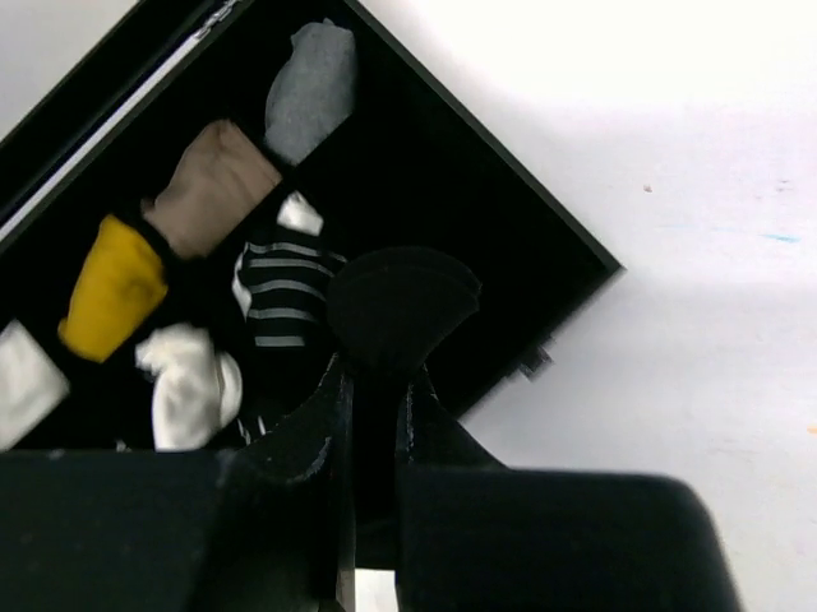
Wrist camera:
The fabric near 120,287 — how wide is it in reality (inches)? 1.9
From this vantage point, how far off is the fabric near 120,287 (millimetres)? 293
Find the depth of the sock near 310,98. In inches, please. 11.3
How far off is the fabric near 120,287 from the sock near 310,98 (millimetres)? 158
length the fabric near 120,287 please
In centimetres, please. 8.0
